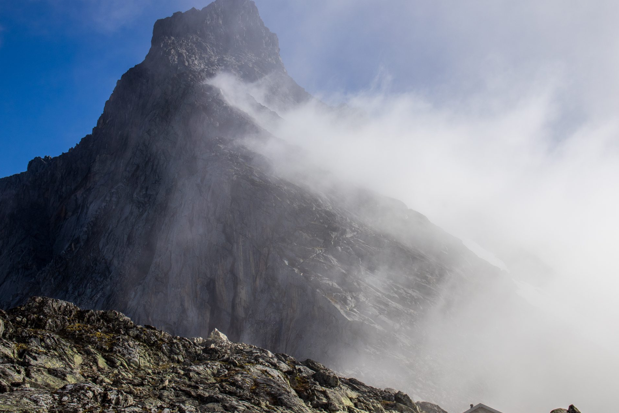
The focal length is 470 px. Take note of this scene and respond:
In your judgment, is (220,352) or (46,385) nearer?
(46,385)

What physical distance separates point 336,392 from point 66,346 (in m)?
17.8

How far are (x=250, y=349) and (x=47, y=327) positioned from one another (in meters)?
15.0

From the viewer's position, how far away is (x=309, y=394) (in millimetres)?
31542

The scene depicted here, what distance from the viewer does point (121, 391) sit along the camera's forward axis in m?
20.8

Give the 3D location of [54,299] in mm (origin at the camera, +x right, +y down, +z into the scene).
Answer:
(-17650, 6488, 32393)

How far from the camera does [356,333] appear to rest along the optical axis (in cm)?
7449

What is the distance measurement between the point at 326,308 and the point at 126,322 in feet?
157

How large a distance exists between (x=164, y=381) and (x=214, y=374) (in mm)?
4073

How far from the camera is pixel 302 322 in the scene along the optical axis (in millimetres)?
79482

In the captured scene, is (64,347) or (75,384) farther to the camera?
(64,347)

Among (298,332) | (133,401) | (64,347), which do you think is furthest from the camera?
(298,332)

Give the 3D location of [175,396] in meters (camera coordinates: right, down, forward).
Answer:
(-7.03, 10.01, 24.74)

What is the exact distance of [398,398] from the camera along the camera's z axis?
38.9 metres

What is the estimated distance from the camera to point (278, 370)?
111 feet

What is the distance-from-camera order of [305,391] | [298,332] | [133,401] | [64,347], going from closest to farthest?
1. [133,401]
2. [64,347]
3. [305,391]
4. [298,332]

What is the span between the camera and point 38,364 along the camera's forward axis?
22969 mm

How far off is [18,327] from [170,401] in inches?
430

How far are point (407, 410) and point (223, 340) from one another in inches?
626

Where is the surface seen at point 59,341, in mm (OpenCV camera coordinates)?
(-13974, 7584, 26244)

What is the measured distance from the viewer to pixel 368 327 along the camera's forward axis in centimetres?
7599

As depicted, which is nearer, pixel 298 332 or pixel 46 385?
pixel 46 385

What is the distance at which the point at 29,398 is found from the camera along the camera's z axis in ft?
56.5
